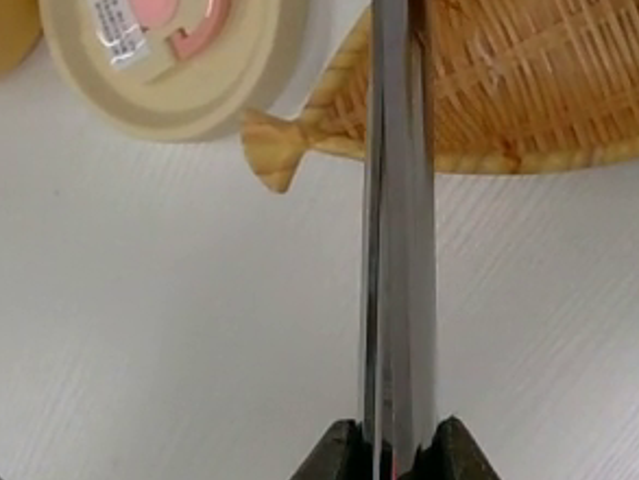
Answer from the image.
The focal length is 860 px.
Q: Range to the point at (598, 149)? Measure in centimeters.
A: 27.5 cm.
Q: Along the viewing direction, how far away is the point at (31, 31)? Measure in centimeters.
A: 39.7 cm.
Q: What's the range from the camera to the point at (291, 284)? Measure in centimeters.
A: 36.7 cm.
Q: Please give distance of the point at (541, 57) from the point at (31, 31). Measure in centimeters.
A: 22.6 cm.
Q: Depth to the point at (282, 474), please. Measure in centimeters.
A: 38.1 cm.
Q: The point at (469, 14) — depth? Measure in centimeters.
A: 30.1 cm.
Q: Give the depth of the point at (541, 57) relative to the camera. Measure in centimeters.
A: 29.9 cm.
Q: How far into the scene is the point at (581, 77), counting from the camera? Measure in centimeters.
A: 29.2 cm.
